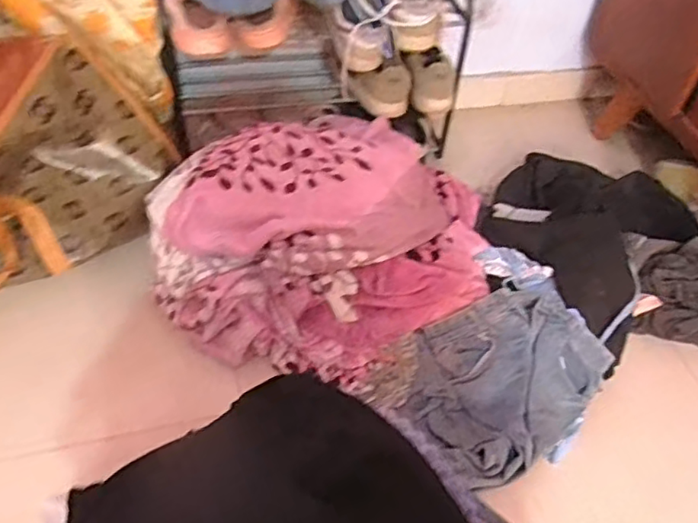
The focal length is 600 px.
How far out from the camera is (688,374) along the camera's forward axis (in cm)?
106.2

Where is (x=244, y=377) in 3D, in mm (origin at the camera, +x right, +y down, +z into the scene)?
(-171, 192, 995)

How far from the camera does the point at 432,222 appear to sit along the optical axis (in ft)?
3.301

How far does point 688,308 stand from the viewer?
1.087 metres

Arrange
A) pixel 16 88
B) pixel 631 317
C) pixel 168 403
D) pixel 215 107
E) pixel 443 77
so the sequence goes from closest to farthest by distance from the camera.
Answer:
pixel 16 88 < pixel 168 403 < pixel 631 317 < pixel 443 77 < pixel 215 107

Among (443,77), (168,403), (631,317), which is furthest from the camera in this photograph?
(443,77)

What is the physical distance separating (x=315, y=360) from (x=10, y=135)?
1.864ft

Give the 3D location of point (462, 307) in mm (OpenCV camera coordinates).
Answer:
(196, 79, 1027)

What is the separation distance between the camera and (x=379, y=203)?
3.238ft

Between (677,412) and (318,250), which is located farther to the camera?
(677,412)

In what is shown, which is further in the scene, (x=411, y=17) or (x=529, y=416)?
(x=411, y=17)

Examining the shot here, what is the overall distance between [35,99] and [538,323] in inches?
33.27

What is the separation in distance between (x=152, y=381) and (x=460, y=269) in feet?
1.808

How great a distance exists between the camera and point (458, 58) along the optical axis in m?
1.242

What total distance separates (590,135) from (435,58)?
562 mm

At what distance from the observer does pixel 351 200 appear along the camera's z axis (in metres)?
0.978

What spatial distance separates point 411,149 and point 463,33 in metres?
0.277

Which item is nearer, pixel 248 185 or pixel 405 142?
pixel 248 185

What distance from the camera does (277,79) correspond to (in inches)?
54.94

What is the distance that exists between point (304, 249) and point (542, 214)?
0.590 metres

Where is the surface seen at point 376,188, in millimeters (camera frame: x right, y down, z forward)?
(47, -120, 989)

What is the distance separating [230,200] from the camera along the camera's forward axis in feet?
3.135

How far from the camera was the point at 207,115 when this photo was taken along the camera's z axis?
1353mm
